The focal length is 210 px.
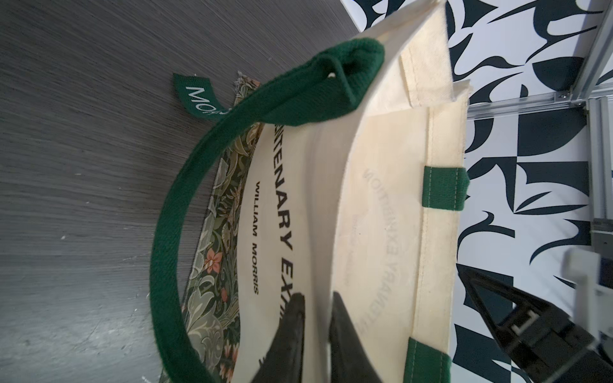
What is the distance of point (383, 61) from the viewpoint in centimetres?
8.9

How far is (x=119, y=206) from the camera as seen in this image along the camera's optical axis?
189 millimetres

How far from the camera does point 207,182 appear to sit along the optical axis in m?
0.244

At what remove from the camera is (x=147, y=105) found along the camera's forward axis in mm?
201

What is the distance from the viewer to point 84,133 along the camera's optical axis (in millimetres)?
171

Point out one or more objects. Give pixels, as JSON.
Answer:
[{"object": "green handle", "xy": [172, 213]}]

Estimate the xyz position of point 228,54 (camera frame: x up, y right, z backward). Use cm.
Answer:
(14.9, -9.8, -25.8)

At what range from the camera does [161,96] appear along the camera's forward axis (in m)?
0.209

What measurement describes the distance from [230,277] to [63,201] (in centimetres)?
16.0

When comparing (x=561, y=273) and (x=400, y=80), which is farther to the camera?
(x=561, y=273)

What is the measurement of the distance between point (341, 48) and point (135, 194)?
21.3cm

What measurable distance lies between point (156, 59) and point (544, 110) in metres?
0.916

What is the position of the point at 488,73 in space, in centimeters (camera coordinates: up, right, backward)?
(30.0, 50.8, -60.8)

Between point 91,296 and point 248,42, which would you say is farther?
point 248,42

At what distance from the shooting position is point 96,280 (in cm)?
18.0

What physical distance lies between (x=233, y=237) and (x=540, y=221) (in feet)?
2.604

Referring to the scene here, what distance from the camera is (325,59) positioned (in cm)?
8.0

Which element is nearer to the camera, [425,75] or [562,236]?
[425,75]
